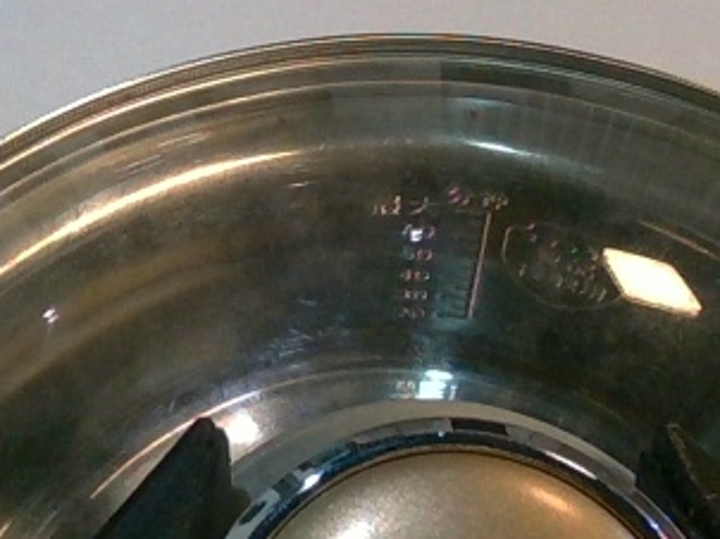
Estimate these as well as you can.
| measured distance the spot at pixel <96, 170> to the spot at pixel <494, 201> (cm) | 7.9 |
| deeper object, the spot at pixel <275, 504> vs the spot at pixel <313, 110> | spot at pixel <313, 110> |
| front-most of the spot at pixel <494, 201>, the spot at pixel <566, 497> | spot at pixel <566, 497> |
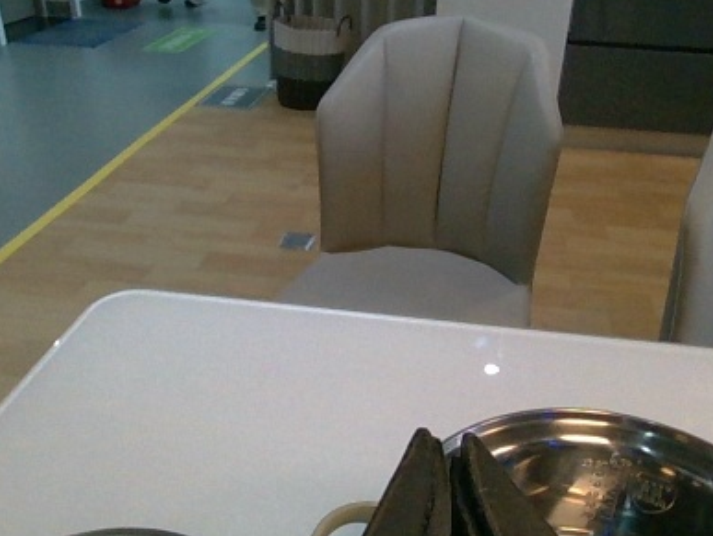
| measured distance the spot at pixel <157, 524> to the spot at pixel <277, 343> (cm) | 25.1 |
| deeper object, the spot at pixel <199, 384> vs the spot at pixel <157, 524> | spot at pixel <199, 384> |
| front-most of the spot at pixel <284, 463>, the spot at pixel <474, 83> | spot at pixel <284, 463> |
